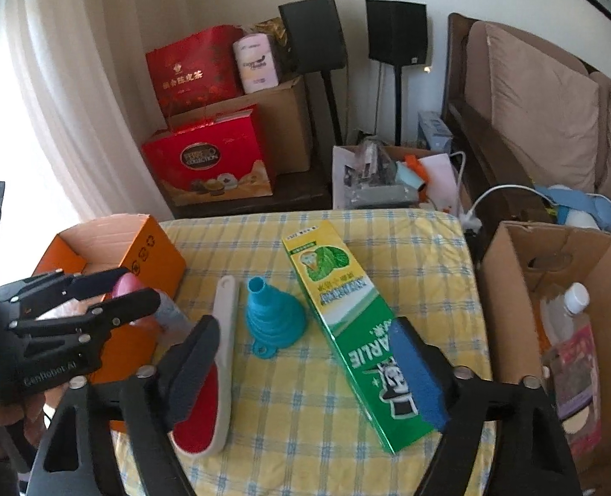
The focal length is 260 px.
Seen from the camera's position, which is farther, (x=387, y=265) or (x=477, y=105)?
(x=477, y=105)

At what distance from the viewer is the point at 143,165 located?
0.513 metres

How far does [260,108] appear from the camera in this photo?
60.0 cm

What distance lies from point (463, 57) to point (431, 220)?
2.615 ft

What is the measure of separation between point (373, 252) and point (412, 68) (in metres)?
0.877

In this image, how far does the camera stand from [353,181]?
2.030 feet

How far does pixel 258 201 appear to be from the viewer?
0.702 metres

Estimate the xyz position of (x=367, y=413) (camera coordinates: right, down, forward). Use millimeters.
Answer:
(46, 123, 163)

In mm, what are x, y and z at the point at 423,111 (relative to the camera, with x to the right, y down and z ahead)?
(463, -537, 855)

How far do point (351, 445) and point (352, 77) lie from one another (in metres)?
1.007

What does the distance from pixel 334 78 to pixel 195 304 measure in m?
0.842

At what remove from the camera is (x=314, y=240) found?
271 mm

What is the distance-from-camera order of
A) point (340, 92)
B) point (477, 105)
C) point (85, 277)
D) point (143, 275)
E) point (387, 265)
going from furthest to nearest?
point (340, 92), point (477, 105), point (387, 265), point (143, 275), point (85, 277)

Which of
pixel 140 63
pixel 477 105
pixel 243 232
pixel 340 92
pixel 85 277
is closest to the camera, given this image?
pixel 85 277

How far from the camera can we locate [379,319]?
20.4cm

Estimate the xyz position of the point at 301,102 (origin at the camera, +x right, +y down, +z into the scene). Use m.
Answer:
(-0.010, -0.404, 0.653)

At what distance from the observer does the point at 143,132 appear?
579 mm

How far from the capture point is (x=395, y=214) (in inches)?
13.26

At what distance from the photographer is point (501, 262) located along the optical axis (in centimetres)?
22.6

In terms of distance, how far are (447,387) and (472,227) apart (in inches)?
20.10

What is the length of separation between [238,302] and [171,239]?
0.180m

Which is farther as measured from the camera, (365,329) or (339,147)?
(339,147)

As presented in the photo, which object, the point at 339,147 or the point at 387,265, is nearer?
the point at 387,265
